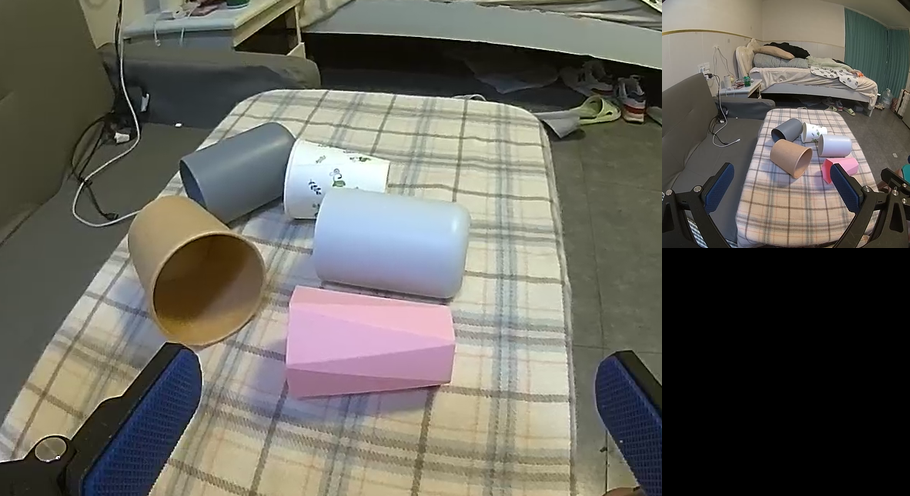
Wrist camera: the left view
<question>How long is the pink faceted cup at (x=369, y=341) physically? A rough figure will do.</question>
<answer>10 cm</answer>
